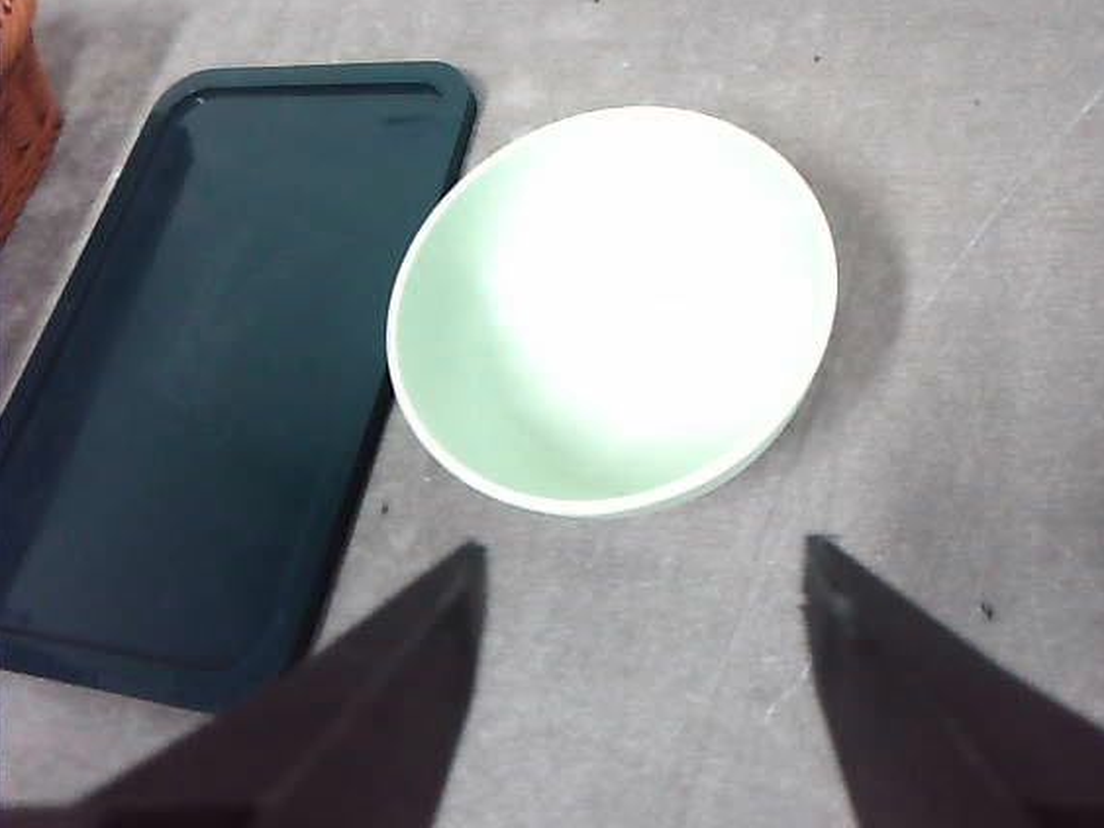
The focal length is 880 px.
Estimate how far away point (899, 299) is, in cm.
30.1
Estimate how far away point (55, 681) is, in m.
0.305
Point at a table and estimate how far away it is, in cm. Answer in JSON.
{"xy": [1016, 181], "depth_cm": 31.1}
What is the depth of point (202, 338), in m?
0.353
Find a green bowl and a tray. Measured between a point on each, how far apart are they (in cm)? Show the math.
Green bowl: at (614, 309), depth ≈ 32.7 cm
Tray: at (175, 397), depth ≈ 34.2 cm
Difference in the image plane ≈ 17.2 cm
Depth difference = 34.2 - 32.7 = 1.5 cm
Distance = √(difference in the image plane² + depth difference²) = √(17.2² + 1.5²) = 17.3 cm
